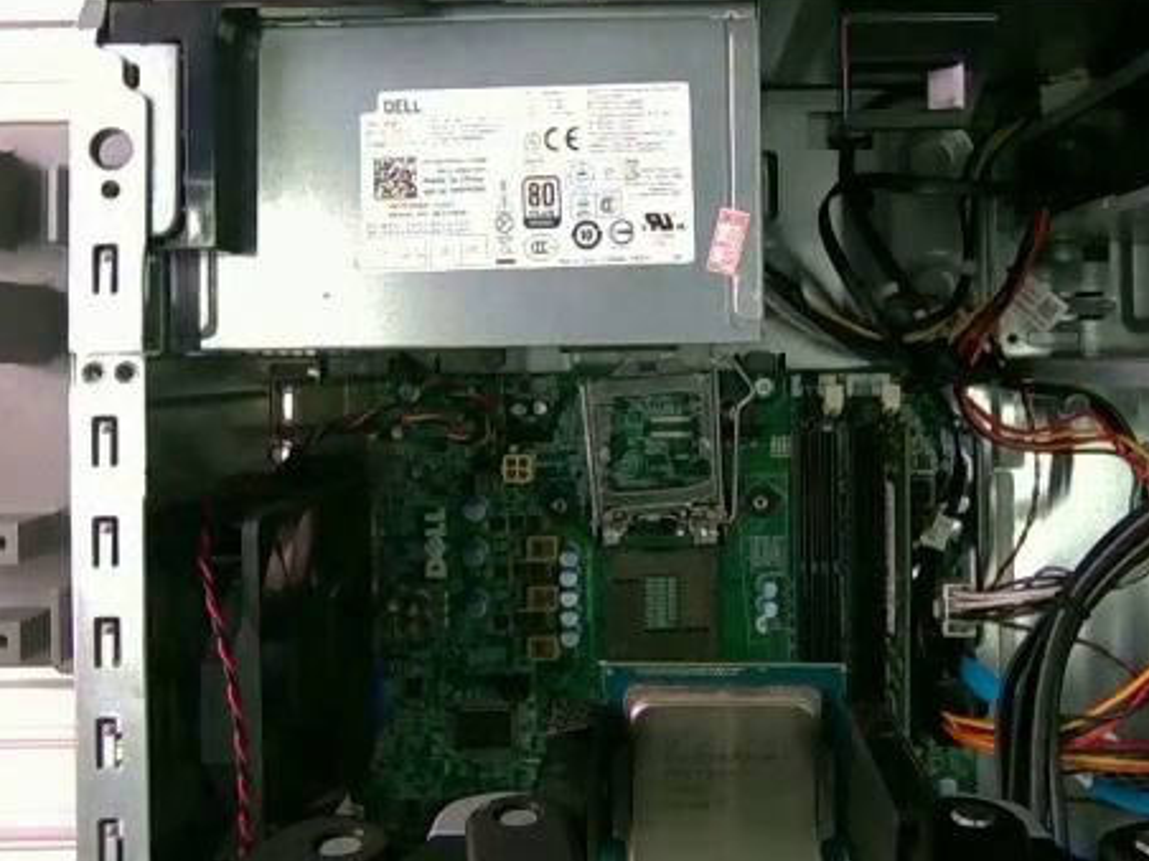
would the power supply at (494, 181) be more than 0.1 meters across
Nope.
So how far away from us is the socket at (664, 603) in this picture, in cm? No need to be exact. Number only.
37
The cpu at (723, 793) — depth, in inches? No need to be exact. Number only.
6
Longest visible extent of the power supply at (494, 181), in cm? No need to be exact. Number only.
12
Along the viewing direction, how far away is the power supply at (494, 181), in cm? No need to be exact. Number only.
23
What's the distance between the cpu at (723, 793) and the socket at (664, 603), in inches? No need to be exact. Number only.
9
